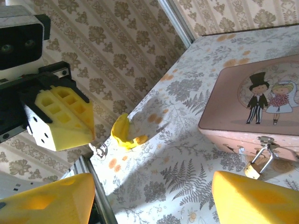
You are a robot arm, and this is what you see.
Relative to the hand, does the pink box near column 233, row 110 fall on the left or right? For the pink box near column 233, row 110, it's right.
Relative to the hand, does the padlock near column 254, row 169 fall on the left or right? For the padlock near column 254, row 169, it's right.
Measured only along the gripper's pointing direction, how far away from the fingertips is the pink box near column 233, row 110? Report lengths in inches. 9.3 in in the pointing direction.
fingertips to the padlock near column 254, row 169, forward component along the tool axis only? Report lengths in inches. The padlock near column 254, row 169: 6.6 in.
